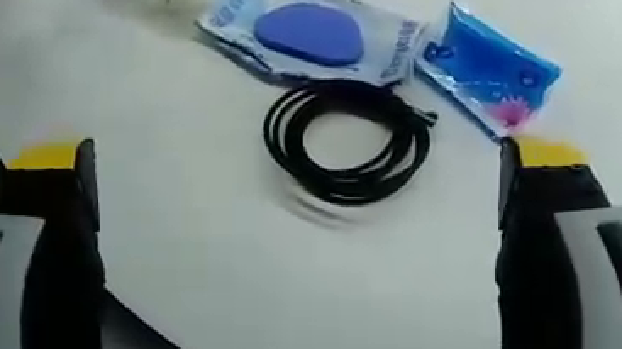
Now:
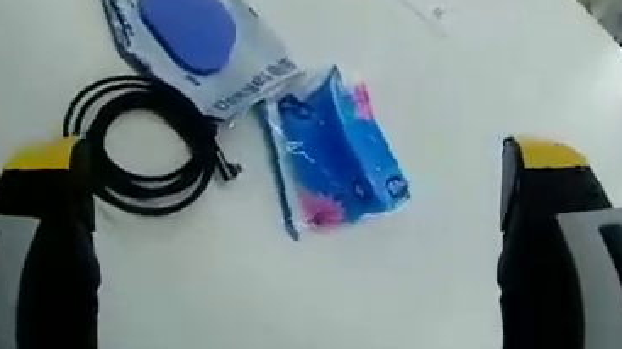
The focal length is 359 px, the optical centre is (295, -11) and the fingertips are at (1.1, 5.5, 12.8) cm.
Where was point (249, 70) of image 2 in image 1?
[386, 42]
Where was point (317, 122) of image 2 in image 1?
[463, 51]
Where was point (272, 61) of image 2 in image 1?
[398, 27]
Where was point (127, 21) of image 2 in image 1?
[257, 52]
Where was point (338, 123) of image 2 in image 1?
[481, 39]
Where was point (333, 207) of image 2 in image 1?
[517, 104]
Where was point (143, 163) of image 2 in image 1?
[353, 157]
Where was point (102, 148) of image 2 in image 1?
[308, 160]
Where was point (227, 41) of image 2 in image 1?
[354, 29]
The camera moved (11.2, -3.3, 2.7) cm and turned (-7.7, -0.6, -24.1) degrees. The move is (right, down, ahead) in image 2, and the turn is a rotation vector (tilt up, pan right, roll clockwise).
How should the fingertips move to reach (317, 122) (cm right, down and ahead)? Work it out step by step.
In image 1: (463, 51)
Lens distortion: too large to triangulate
Depth by eye ≈ 28.4 cm
Right of the camera ≈ 1.9 cm
Down from the camera ≈ 11.1 cm
Offset = (right, down, depth) - fingertips = (1.9, 11.1, 28.4) - (1.1, 5.5, 12.8) = (0.8, 5.6, 15.6) cm
Between the fingers? no
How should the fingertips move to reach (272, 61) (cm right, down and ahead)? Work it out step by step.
In image 1: (398, 27)
Lens distortion: small
With the camera's turn undone = (398, 27) rotated by (7.7, 0.6, 24.1) degrees = (386, 19)
Shift in x = 386 - 272 = 114 px
Pixels from centre = 386 - 295 = 91 px
Depth = (focal length · move right - pixels from centre · move ahead) / shift = (359 · 11.2 - 91 · 2.7) / 114 = (4020.8 - 245.7) / 114 = 3775.1 / 114 = 33.1 cm
Right of the camera ≈ -2.2 cm
Down from the camera ≈ 6.8 cm
Offset = (right, down, depth) - fingertips = (-2.2, 6.8, 33.1) - (1.1, 5.5, 12.8) = (-3.3, 1.3, 20.3) cm
Between the fingers? no
